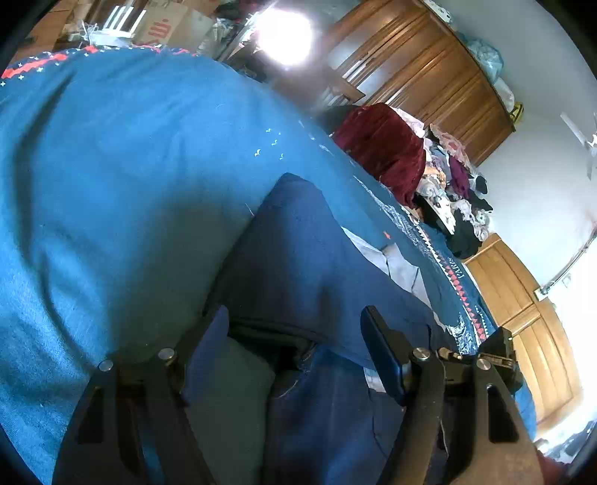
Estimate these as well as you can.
real distance the surface at (421,189) to the surface at (109,307): 1826 millimetres.
farther one between the surface at (304,369) and the surface at (412,379): The surface at (304,369).
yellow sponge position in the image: Not visible.
larger camera distance the blue bedspread near (123,156) or the surface at (275,67): The surface at (275,67).
